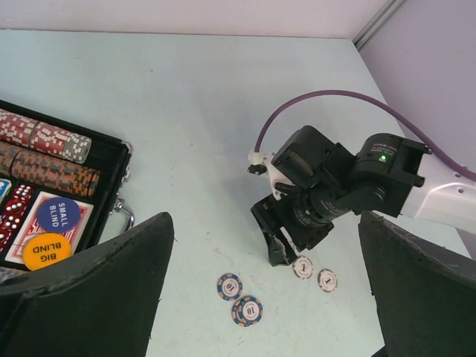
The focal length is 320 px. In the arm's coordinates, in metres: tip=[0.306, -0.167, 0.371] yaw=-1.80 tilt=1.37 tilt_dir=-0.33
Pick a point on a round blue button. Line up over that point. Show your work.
Round blue button: at (59, 211)
Where the gripper would land: (155, 300)
Offset right in the image: about -0.138 m
Offset up in the image: about 0.097 m
Image right, in the arm's axes = (cos(yaw), sin(yaw)) = (cos(-1.80), sin(-1.80)) = (-0.227, -0.974)
Image up, in the arm's axes = (-sin(yaw), cos(yaw)) = (0.974, -0.227)
Move = offset right * image right + offset up * image up = -0.138 * (-0.227, -0.974) + 0.097 * (0.974, -0.227) = (0.126, 0.112) m
Target = tip + move = (0.306, -0.167) + (0.126, 0.112) = (0.432, -0.055) m
Distance to move = sqrt(0.126^2 + 0.112^2) = 0.169 m
Lined up already (within 0.02 m)? 0.169 >= 0.02, so no
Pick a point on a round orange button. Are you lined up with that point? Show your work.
Round orange button: at (47, 249)
Where the gripper would land: (155, 300)
Offset right in the image: about -0.139 m
Offset up in the image: about 0.049 m
Image right, in the arm's axes = (cos(yaw), sin(yaw)) = (cos(-1.80), sin(-1.80)) = (-0.227, -0.974)
Image up, in the arm's axes = (-sin(yaw), cos(yaw)) = (0.974, -0.227)
Move = offset right * image right + offset up * image up = -0.139 * (-0.227, -0.974) + 0.049 * (0.974, -0.227) = (0.079, 0.124) m
Target = tip + move = (0.306, -0.167) + (0.079, 0.124) = (0.385, -0.043) m
Distance to move = sqrt(0.079^2 + 0.124^2) = 0.147 m
Lined up (within 0.02 m)? 0.147 >= 0.02, so no
